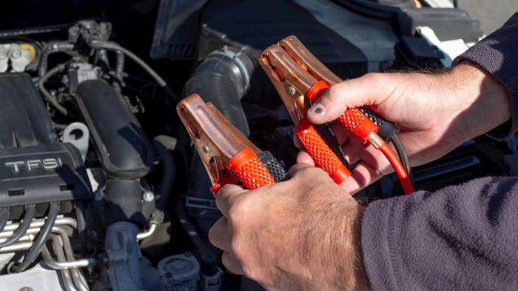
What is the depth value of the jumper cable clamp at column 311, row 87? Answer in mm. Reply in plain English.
The distance between the camera and the jumper cable clamp at column 311, row 87 comes out to 969 mm.
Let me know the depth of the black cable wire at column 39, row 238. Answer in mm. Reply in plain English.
The camera sees the black cable wire at column 39, row 238 at a depth of 1085 mm.
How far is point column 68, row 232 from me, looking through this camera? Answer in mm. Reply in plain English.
The depth of point column 68, row 232 is 1132 mm.
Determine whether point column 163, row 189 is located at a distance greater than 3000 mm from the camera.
No.
